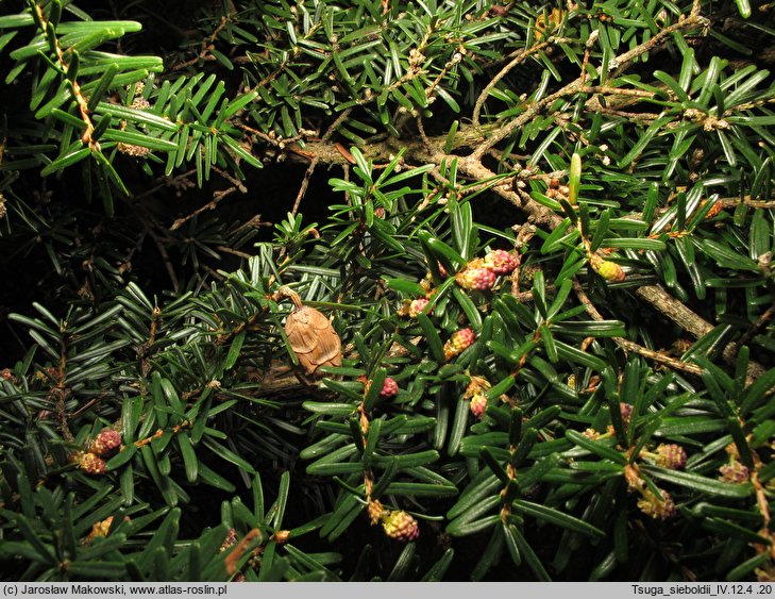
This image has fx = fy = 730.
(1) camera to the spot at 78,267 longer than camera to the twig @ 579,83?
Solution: yes
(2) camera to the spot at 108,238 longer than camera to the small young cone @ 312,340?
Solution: yes
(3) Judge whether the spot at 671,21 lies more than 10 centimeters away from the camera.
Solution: yes
